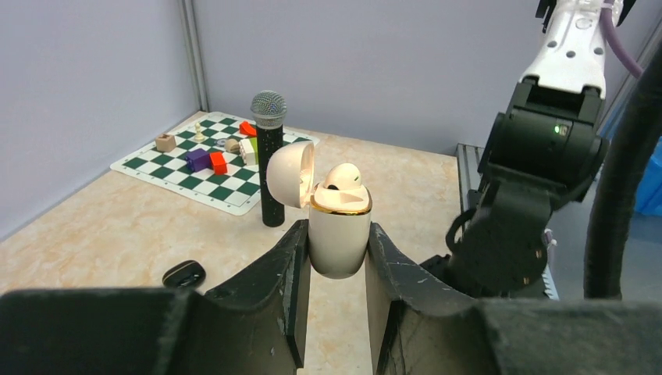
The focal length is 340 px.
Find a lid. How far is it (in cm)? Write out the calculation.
Position in the image: (290, 173)
Opposite edges: (290, 144), (290, 205)
Span in the image = 205 - 144 = 61 px
True span: about 2.2 cm
Depth = focal length * true span / span in the image = 340 * 2.2 / 61 = 12.3 cm
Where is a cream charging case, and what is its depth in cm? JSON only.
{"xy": [340, 223], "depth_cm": 11.3}
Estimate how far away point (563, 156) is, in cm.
26.1
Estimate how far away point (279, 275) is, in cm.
8.6
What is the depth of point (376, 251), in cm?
10.6
